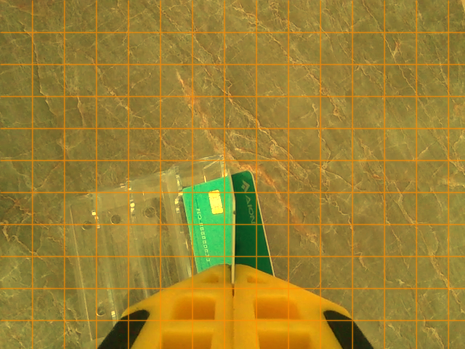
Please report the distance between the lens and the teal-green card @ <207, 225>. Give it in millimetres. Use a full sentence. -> The distance from the camera to the teal-green card @ <207, 225> is 131 millimetres.
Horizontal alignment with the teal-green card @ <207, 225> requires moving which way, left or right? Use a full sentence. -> Horizontally, the teal-green card @ <207, 225> is offset from the gripper to the left.
